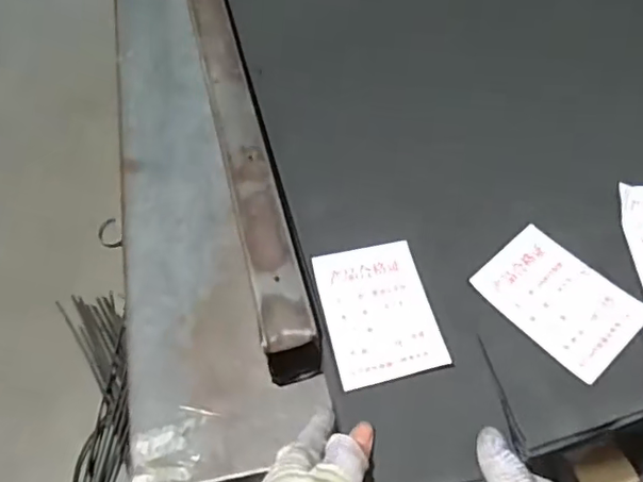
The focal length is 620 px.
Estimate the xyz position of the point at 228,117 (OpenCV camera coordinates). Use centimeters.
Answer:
(-8.5, -11.1, 54.7)

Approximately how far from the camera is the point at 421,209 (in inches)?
32.61

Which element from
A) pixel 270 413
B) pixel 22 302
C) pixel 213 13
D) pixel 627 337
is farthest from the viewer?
pixel 22 302

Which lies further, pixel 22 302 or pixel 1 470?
pixel 22 302

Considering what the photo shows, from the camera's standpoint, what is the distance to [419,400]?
0.427 m

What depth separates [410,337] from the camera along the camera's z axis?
1.467ft

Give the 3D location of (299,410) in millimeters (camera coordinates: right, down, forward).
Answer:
(-19, 135, 502)

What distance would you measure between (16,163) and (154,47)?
991mm

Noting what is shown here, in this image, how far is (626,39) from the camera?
0.744 meters

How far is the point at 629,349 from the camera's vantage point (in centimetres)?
44.1

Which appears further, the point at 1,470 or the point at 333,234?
the point at 1,470

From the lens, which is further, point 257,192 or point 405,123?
point 405,123

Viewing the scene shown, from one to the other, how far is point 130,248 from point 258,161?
15.5 cm

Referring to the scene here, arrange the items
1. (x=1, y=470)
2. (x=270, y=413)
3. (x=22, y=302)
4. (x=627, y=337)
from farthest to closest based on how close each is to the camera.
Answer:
(x=22, y=302) → (x=1, y=470) → (x=270, y=413) → (x=627, y=337)

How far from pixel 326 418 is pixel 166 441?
0.419 ft

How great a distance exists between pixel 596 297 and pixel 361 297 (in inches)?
6.65

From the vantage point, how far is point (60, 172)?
4.826 feet

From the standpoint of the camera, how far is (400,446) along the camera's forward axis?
41.6 cm

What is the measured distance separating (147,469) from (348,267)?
8.43 inches

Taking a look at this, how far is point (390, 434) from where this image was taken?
419 mm

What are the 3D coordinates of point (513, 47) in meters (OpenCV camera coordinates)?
(0.249, -0.254, 0.808)

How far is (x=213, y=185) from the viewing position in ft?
1.973

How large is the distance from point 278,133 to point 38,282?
931mm
